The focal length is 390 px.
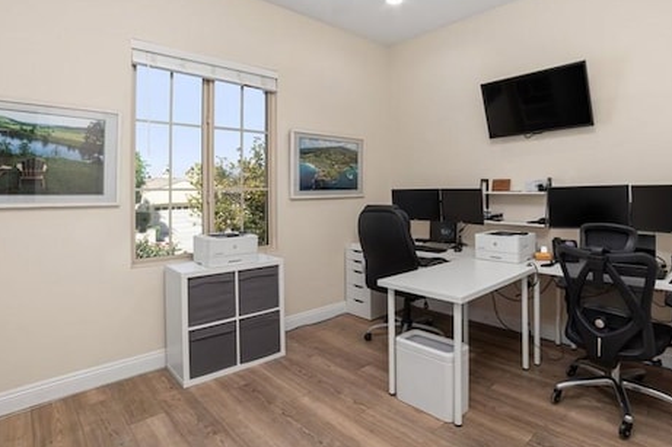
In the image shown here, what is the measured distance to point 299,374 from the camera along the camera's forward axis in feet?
9.62

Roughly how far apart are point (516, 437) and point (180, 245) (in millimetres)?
2680

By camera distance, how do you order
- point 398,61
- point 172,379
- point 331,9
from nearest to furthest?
point 172,379
point 331,9
point 398,61

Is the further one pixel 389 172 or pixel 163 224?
pixel 389 172

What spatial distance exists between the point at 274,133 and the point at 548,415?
3024 millimetres

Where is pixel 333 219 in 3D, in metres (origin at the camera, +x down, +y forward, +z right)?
(-0.06, 4.12, -0.01)

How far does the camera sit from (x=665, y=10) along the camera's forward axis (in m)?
2.51

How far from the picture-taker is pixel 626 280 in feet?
6.53

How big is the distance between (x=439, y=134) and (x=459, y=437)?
9.61ft

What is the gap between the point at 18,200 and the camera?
2.53m

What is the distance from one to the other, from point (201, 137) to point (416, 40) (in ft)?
8.57

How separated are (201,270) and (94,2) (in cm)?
197

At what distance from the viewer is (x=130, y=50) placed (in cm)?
283

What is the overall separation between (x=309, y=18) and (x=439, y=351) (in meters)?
3.31

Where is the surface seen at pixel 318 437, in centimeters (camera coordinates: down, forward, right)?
(116, 221, -8)

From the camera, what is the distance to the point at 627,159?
2799 millimetres

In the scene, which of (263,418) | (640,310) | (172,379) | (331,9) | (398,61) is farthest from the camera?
(398,61)

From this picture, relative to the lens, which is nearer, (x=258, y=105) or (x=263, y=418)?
(x=263, y=418)

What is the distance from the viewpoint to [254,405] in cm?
257

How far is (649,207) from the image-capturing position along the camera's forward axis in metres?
2.50

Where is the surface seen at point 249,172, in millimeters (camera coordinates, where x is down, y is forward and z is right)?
(-478, 3601, -769)

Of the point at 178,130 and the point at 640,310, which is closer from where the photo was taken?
the point at 640,310

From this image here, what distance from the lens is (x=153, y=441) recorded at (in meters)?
2.26
